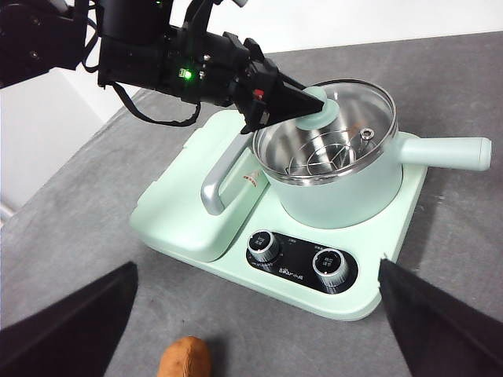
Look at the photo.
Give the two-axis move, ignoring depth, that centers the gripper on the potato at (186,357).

left 7.5 centimeters, down 22.9 centimeters

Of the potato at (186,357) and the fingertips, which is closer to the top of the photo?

the fingertips

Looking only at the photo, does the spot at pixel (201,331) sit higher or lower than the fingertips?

lower

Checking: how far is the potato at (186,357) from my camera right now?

37.2 centimeters

